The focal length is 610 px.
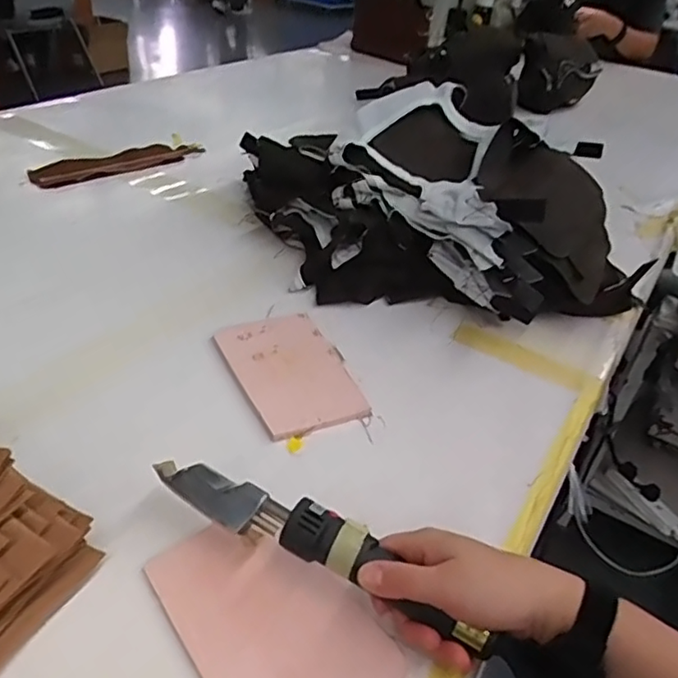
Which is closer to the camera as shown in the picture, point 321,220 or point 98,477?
point 98,477

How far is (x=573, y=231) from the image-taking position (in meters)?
0.84

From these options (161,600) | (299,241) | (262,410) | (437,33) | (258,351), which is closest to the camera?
(161,600)

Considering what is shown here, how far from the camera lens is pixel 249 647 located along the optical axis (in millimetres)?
398

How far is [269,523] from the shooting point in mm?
444

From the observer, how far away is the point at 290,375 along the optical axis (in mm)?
633

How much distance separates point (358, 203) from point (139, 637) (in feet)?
1.77

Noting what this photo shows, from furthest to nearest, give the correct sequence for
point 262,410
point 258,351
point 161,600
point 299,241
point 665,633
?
point 299,241 > point 258,351 > point 262,410 > point 161,600 > point 665,633

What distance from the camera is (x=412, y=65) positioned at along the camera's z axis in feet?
4.80

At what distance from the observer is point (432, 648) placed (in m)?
0.40

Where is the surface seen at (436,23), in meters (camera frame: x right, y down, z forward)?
(0.344, -1.116, 2.140)

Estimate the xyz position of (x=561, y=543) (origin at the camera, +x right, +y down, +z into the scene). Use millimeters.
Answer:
(516, 476, 1406)

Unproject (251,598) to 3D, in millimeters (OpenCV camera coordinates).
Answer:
(-60, 179, 417)

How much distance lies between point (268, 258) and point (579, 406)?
0.44 meters

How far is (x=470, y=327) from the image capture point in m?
0.75

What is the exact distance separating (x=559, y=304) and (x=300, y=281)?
324 millimetres

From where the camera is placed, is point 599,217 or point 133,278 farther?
point 599,217

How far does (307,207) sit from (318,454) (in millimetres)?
394

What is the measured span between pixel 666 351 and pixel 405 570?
789 millimetres

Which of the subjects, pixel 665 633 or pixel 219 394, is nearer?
pixel 665 633

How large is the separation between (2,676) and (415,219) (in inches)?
22.76

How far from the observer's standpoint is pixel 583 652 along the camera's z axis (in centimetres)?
37.6

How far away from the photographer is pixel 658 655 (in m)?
0.37
